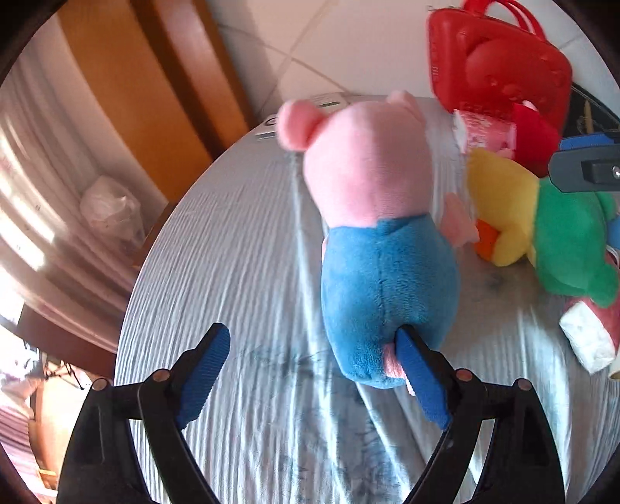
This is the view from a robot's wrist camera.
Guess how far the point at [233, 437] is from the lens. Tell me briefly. Maybe 15.2 cm.
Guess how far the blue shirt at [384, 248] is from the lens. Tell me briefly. Maybe 11.8 cm.
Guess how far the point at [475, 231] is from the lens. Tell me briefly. Maybe 15.6 cm.
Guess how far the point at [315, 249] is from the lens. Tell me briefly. Maybe 23.3 cm.
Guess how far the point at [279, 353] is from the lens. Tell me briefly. Maybe 18.6 cm.
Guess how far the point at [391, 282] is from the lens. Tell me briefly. Maybe 11.3 cm.
